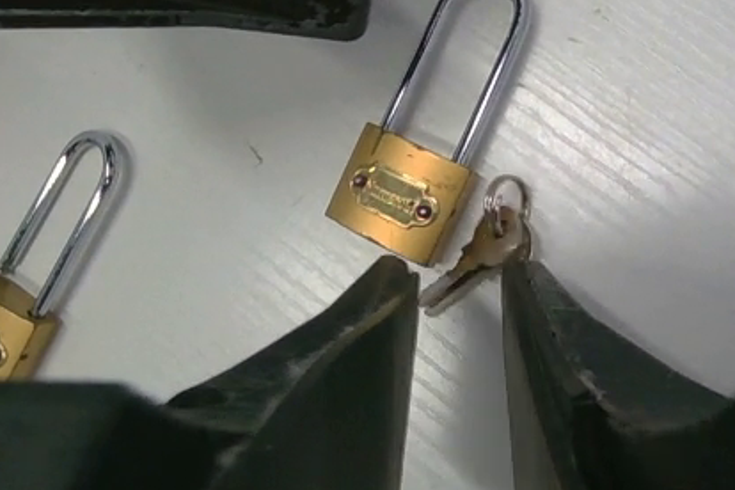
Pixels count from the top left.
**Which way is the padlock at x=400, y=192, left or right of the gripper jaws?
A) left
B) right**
A

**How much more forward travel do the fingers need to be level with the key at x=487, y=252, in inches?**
0.6 inches

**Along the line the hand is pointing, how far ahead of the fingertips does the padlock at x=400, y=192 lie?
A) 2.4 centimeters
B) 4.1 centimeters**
A

